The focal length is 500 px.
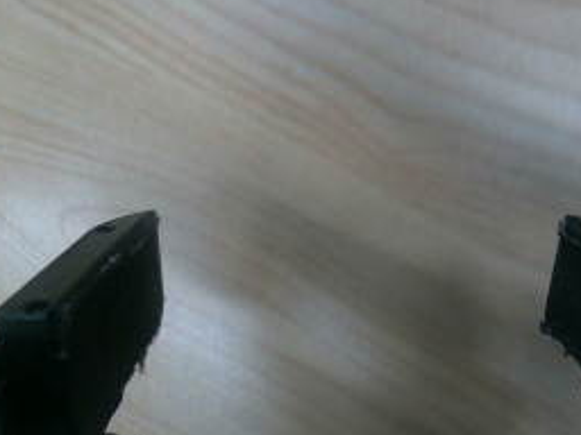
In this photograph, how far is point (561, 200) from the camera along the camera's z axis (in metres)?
0.12

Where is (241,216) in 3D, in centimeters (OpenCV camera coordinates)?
(-1.2, 0.0, 12.7)

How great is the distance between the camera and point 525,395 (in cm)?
12.1

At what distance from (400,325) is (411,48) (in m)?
0.07

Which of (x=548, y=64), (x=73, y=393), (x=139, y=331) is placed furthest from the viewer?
(x=548, y=64)

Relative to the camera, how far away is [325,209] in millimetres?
126

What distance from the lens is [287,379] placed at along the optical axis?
0.13 meters

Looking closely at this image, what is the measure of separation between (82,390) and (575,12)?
0.14 m

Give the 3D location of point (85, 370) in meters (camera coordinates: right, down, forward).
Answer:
(-0.028, 0.021, 0.068)

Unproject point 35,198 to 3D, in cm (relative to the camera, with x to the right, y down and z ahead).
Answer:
(-6.7, -0.5, 13.2)

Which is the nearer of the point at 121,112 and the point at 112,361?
the point at 112,361

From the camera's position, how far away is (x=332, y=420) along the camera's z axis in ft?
0.41

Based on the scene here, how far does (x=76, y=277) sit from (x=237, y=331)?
6.4 centimetres

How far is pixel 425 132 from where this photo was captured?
12.4 centimetres

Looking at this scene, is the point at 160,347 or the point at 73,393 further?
the point at 160,347

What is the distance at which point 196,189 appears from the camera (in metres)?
0.13

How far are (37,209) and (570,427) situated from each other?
0.15m

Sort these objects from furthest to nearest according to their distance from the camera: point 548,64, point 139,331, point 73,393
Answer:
1. point 548,64
2. point 139,331
3. point 73,393

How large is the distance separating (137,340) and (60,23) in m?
0.09

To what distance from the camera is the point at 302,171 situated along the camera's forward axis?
4.97 inches

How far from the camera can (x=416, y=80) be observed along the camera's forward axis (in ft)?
0.41

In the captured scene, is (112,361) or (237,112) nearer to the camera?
(112,361)

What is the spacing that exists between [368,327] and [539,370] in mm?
44
